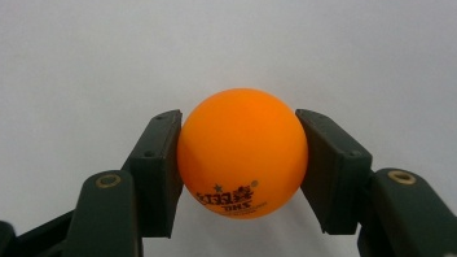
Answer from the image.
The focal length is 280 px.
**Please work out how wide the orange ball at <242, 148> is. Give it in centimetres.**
4.2

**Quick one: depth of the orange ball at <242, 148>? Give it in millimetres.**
82

